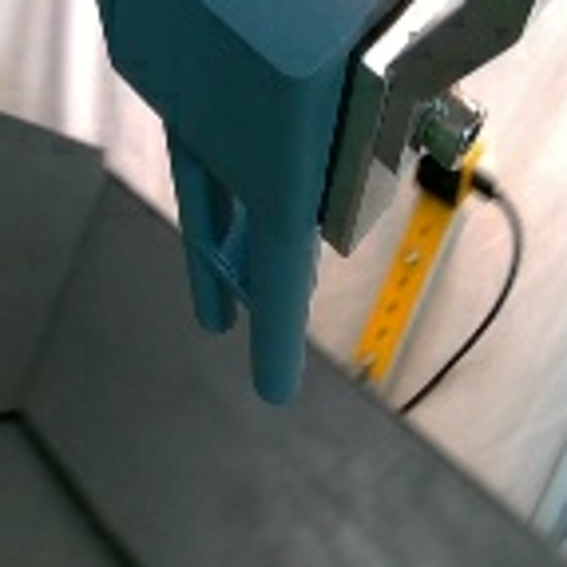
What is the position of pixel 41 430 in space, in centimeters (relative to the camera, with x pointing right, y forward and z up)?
(-19.9, 49.6, -9.1)

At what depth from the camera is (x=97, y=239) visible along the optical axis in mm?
596

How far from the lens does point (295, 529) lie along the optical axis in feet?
1.522

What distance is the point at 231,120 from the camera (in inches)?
5.06

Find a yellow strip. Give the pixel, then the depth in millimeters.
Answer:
(410,267), 572 millimeters

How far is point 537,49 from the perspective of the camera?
58.1 cm

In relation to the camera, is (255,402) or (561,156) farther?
(561,156)

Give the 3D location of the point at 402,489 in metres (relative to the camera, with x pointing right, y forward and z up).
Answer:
(0.085, 0.482, -0.113)

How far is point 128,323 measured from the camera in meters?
0.549

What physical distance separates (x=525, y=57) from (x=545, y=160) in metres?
0.075

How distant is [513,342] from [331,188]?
48.2 cm

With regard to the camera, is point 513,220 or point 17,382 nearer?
point 17,382

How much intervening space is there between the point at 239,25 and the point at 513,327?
51.0cm

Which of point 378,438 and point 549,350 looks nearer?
point 378,438

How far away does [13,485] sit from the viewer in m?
0.448

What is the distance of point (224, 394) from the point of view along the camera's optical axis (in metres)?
0.516

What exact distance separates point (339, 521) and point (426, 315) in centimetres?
19.9

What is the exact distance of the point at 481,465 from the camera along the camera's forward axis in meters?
0.579
